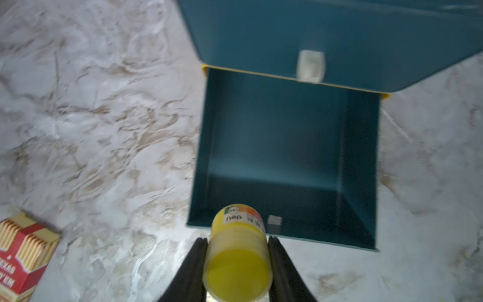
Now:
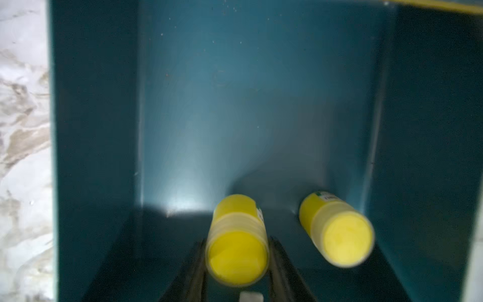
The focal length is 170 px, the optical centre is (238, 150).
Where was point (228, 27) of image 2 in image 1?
[261, 84]
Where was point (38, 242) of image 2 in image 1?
[146, 196]
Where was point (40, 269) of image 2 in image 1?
[144, 213]
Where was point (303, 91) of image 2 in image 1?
[300, 116]
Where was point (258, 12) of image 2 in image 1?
[276, 78]
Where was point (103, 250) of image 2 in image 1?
[198, 188]
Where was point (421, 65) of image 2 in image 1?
[356, 104]
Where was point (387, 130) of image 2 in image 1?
[347, 137]
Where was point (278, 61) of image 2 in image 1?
[286, 101]
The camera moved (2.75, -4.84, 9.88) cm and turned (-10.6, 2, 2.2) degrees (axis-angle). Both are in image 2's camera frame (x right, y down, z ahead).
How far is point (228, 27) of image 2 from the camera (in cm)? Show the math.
Same point in image 1: (261, 84)
Lens distortion: small, but non-square pixels can throw off triangulation
Depth: about 12.1 cm
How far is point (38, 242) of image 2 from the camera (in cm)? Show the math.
Same point in image 1: (146, 196)
Lens distortion: small, but non-square pixels can throw off triangulation
Depth: about 13.5 cm
